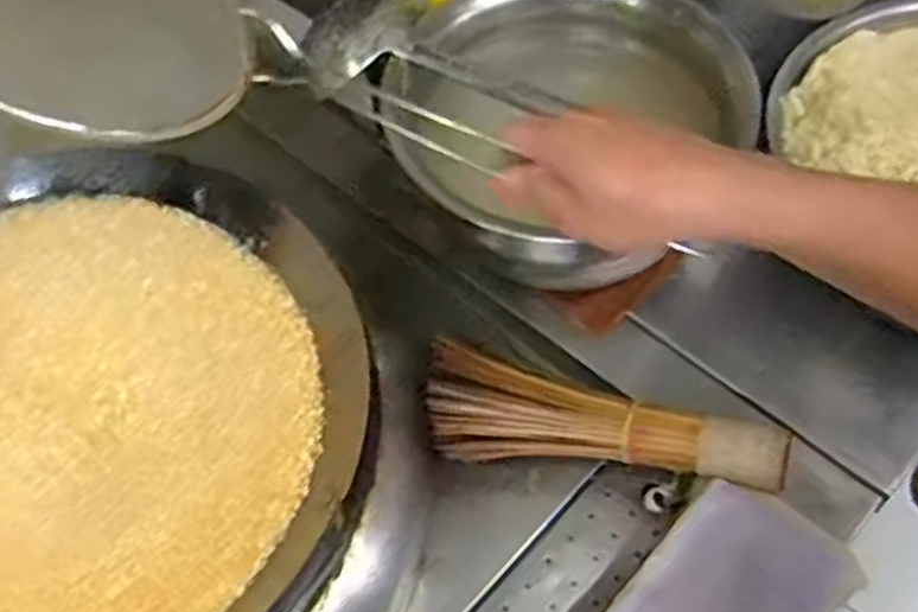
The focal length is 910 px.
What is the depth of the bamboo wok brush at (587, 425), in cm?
70.8
